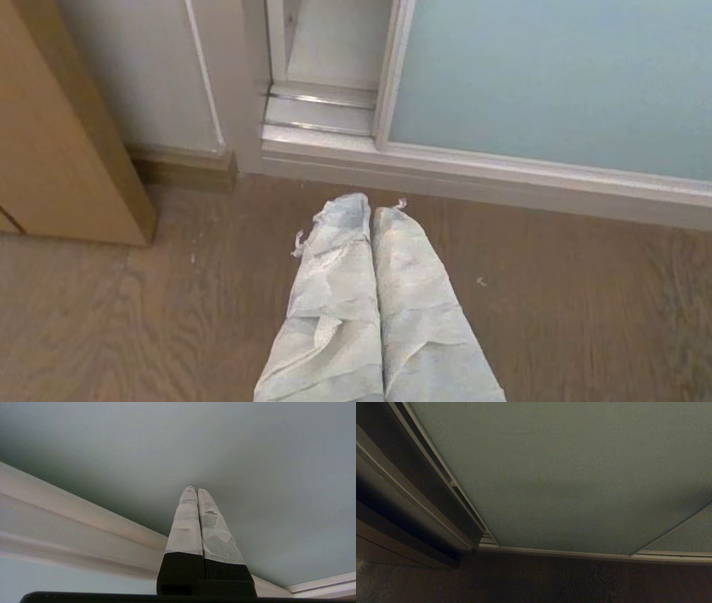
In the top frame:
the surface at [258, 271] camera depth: 77 centimeters
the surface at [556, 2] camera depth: 57 centimeters
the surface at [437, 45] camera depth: 62 centimeters
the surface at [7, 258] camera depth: 75 centimeters
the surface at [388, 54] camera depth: 64 centimeters
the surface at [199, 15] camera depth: 58 centimeters
